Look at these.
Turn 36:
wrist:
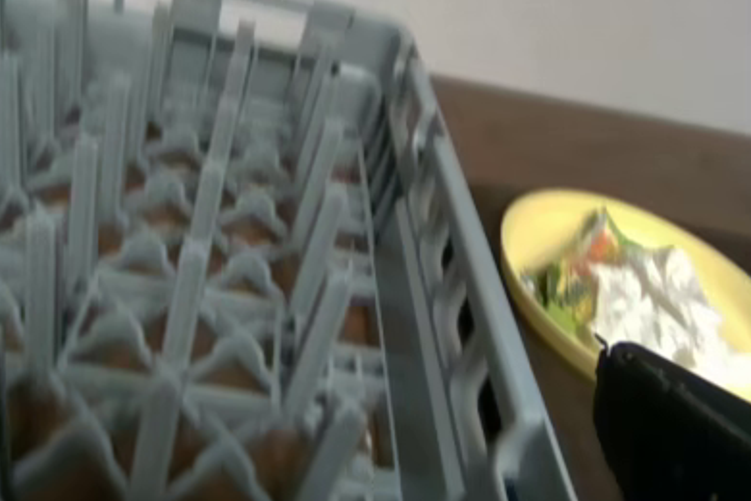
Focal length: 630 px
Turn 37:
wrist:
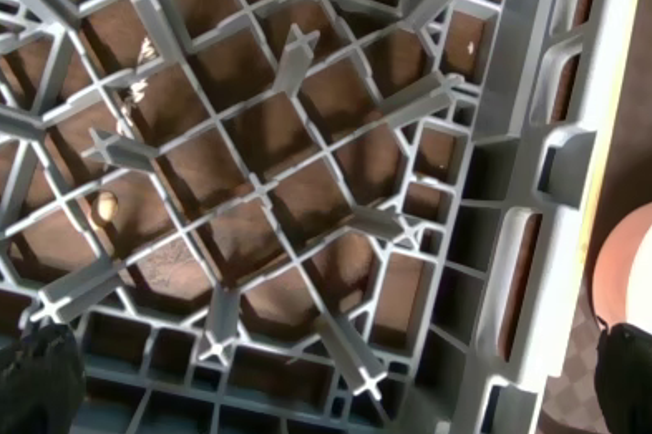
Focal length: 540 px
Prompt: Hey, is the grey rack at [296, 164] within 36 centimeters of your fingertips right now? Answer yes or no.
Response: yes

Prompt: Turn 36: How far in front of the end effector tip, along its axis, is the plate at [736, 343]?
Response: 21.8 centimeters

